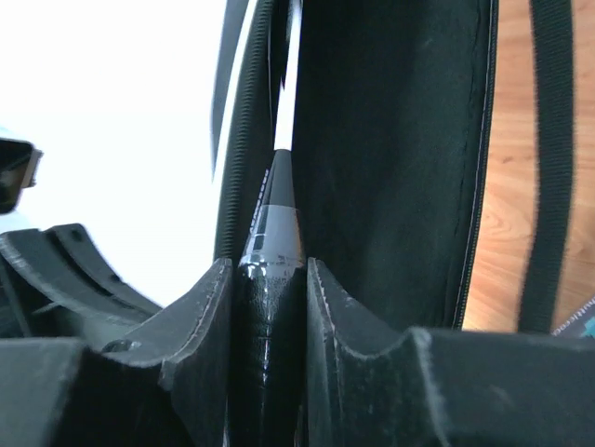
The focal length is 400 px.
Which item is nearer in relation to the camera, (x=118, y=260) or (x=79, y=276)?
(x=79, y=276)

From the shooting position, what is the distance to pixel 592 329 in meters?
0.267

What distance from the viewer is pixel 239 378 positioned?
120 mm

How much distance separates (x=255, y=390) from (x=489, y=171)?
400 mm

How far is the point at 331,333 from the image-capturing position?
80 mm

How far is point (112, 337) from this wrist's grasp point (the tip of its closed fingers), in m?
0.076

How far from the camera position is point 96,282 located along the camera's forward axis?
186 mm

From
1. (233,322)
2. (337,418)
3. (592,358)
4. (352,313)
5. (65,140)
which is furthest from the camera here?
(65,140)

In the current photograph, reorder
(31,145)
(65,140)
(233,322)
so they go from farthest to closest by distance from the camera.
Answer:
1. (65,140)
2. (31,145)
3. (233,322)

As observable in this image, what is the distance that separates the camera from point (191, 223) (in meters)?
0.557

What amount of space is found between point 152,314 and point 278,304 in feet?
0.293

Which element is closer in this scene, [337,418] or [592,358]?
[592,358]

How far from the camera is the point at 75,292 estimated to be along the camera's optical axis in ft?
0.550

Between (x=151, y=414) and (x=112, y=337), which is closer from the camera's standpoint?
(x=151, y=414)

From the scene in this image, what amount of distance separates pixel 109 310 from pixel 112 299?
0.038 ft

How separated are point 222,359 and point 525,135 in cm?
42.6

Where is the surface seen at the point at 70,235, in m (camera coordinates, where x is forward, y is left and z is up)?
(0.196, 0.117, -0.006)

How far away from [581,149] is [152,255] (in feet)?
1.662

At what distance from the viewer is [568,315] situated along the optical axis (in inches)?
13.01

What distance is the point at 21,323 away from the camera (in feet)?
0.532

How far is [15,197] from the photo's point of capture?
19.5 centimetres

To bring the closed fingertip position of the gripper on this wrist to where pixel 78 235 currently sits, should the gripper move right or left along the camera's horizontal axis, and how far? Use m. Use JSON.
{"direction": "left", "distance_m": 0.098}

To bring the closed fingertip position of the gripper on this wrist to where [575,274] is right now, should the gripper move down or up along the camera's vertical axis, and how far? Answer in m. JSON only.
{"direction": "down", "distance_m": 0.024}

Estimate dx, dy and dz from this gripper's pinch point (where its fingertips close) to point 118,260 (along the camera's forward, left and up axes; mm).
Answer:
(388, 232, -34)

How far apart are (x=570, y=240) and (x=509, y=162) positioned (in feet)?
0.354

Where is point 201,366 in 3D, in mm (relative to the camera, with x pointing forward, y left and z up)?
(72, 18, -26)

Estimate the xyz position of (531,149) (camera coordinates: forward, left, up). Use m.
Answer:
(0.411, -0.232, 0.074)
